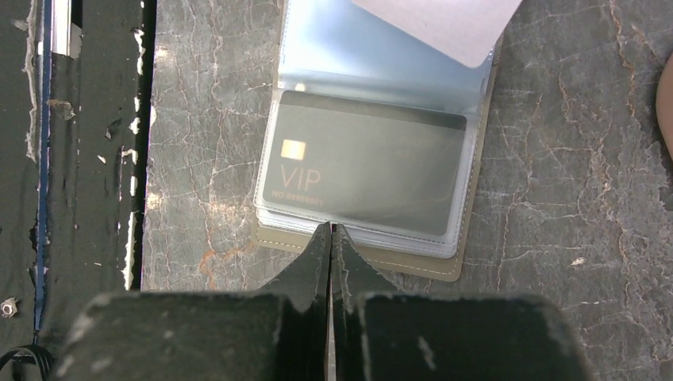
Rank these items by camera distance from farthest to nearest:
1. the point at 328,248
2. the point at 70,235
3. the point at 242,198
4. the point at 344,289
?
the point at 70,235
the point at 242,198
the point at 328,248
the point at 344,289

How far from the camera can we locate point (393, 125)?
15.3cm

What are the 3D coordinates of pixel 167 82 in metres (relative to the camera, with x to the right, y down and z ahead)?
(-0.092, -0.059, 0.187)

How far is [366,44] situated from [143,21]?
126mm

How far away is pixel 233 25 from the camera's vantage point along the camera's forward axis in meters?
0.178

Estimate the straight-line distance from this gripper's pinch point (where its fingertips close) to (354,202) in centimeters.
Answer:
1.7

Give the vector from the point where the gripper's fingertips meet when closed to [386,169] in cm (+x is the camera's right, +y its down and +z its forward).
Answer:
(2.5, -2.7, 0.5)

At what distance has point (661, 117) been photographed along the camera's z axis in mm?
139

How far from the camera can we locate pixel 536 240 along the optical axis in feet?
0.518

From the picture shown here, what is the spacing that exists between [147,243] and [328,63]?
142 mm

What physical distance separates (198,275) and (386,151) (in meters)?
0.125

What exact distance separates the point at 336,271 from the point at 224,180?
0.113m

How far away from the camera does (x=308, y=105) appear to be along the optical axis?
160 mm

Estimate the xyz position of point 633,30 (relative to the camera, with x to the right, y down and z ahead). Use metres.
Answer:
(0.128, -0.069, 0.146)

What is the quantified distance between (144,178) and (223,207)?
0.167 ft

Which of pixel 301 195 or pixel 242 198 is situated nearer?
pixel 301 195

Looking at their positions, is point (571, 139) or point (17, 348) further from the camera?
point (17, 348)

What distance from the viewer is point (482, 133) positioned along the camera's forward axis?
0.159m

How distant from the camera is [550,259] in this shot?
15.7 cm

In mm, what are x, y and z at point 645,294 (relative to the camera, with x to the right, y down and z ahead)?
(138, 46, 151)

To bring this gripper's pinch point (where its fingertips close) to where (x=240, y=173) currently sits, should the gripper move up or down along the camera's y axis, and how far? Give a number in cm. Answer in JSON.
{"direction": "up", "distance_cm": 2.6}

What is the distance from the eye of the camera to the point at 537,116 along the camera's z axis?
0.507 feet

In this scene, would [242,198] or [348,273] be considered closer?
[348,273]

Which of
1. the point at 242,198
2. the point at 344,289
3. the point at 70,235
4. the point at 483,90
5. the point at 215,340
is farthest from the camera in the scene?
the point at 70,235

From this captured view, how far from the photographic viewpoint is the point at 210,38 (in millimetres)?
180

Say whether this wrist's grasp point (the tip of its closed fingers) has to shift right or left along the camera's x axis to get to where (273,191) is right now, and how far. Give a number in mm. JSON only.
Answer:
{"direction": "left", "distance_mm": 28}

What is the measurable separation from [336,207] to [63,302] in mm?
183
